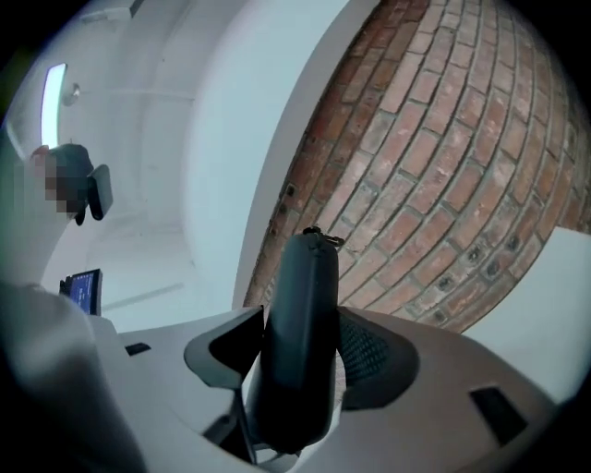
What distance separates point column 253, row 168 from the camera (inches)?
It's 14.4 in away.
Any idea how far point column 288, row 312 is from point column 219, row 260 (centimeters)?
I get 77.9 cm.
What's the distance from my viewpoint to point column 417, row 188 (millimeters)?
It's 242 mm away.
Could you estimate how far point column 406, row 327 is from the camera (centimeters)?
Somewhere near 5.1 cm.
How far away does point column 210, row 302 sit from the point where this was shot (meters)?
1.240 m, roughly.
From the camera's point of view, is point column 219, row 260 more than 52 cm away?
Yes
